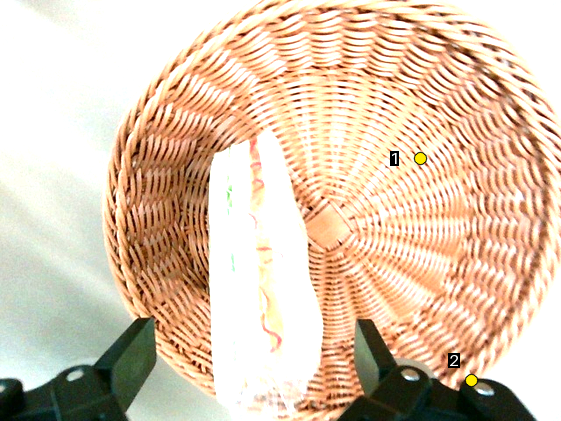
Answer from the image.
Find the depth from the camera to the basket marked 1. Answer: 23.7 cm.
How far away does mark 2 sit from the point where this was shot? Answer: 10.2 cm.
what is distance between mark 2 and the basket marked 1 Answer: 16.7 cm.
